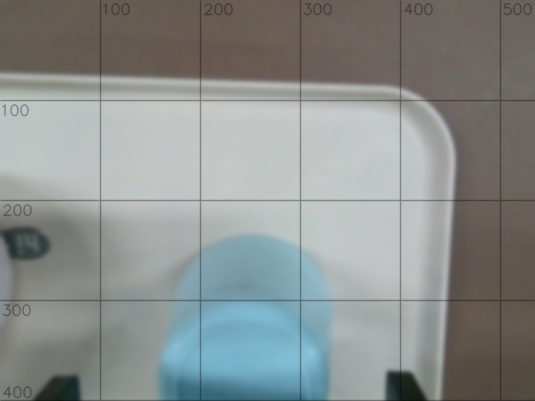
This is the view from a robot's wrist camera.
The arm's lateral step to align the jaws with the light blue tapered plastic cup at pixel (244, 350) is 0.3 centimeters right.
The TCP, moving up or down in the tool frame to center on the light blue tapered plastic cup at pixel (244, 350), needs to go 1.5 centimeters up.
